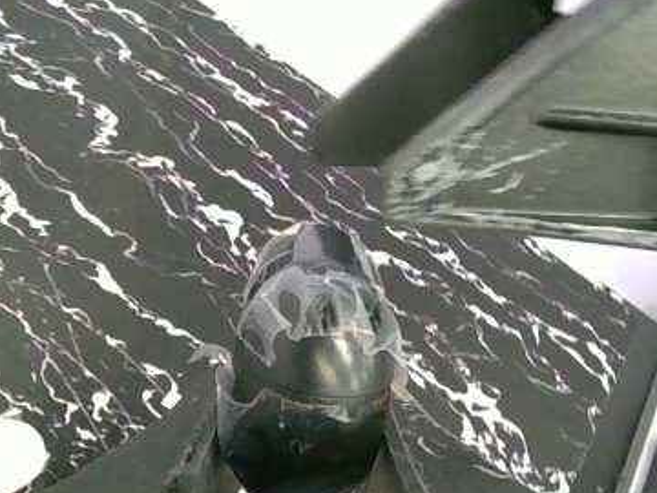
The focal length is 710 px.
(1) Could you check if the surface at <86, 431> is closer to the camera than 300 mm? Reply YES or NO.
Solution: NO
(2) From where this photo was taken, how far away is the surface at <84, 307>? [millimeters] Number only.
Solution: 484
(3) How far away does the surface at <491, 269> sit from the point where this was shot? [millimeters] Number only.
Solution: 686
